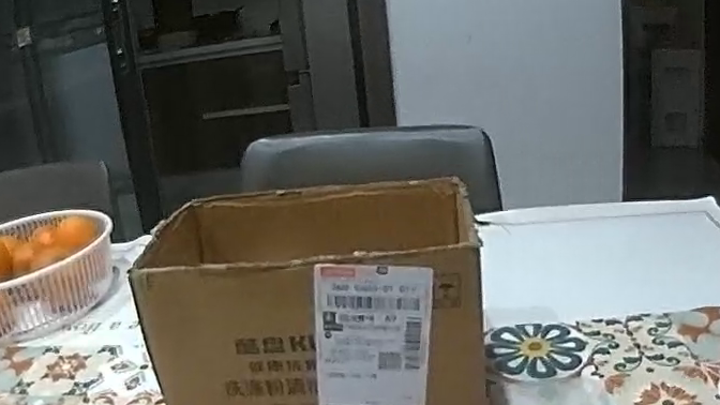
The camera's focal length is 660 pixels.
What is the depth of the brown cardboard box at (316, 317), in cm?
44.6
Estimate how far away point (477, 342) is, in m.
0.430
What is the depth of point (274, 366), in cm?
44.1
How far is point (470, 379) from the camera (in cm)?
44.2
